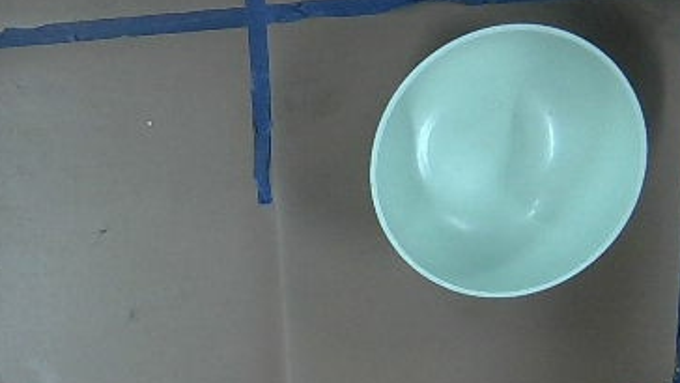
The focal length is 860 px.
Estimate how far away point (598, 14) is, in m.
0.451
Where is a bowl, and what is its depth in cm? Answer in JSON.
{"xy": [510, 141], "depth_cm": 46.2}
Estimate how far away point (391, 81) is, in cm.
45.9
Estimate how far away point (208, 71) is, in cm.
45.6
